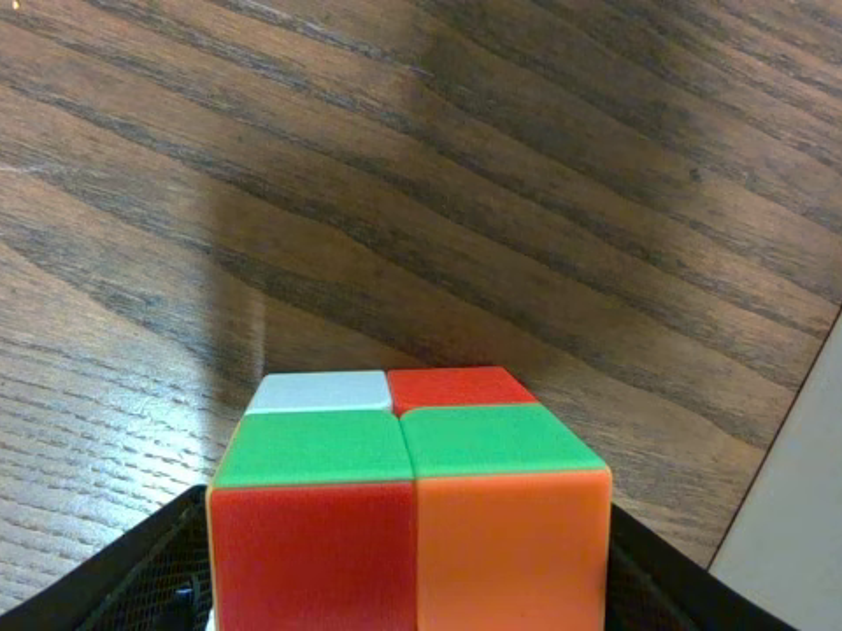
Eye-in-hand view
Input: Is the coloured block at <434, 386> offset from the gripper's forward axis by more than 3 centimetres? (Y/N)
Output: N
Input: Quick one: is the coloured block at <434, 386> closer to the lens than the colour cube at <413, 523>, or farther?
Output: farther
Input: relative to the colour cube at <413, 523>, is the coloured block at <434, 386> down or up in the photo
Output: up
